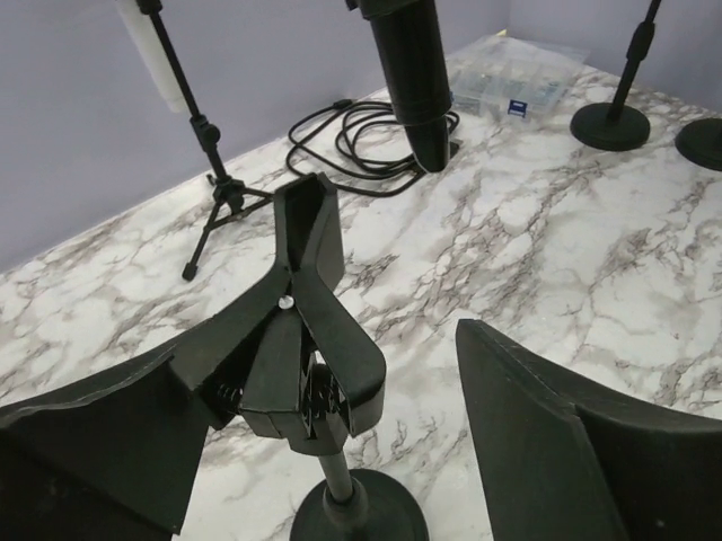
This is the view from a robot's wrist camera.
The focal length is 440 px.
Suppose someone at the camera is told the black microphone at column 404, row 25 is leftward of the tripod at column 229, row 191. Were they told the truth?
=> No.
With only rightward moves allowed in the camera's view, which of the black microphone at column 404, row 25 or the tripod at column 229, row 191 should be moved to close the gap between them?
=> The tripod.
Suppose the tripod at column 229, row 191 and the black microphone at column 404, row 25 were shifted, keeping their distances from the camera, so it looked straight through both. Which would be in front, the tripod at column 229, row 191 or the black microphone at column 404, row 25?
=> The black microphone.
